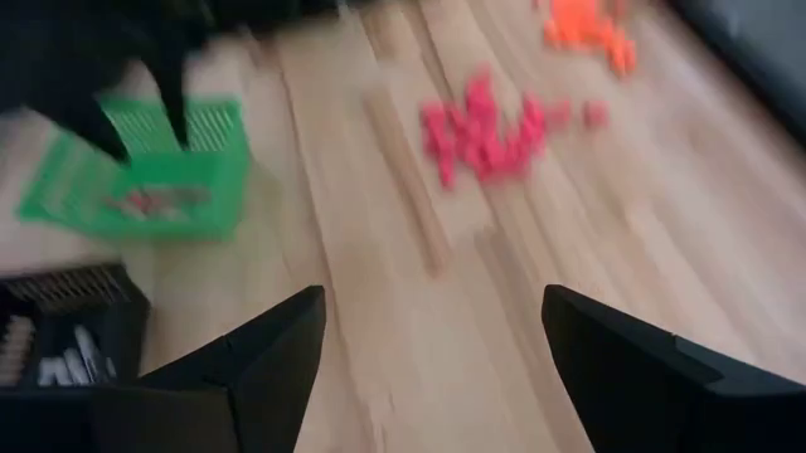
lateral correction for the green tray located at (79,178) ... Left
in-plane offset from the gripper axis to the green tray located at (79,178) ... 0.280 meters to the left, 0.022 meters down
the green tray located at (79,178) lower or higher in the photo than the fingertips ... Higher
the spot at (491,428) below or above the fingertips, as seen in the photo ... Below
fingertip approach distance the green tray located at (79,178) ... 0.236 meters
